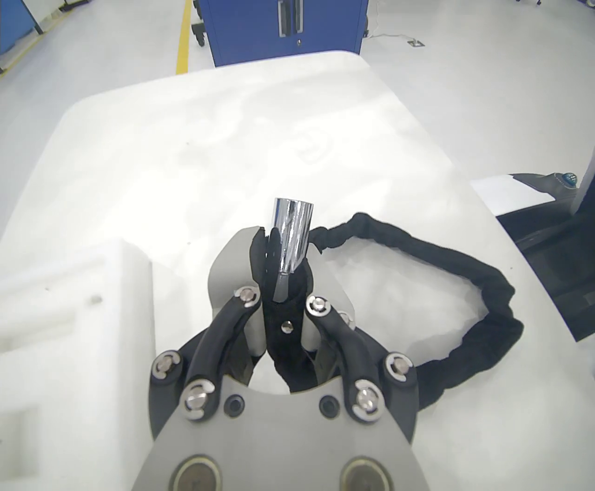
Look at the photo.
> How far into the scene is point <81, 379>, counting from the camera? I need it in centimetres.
about 14.8 cm
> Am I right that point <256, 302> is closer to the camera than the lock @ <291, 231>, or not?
yep
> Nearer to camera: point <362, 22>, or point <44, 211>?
point <44, 211>
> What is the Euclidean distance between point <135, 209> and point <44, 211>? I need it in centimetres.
about 13.6 cm
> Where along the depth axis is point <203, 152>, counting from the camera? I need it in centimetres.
about 31.1 cm
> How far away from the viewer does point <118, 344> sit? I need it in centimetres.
about 15.6 cm
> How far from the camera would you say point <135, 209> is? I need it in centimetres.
about 26.9 cm
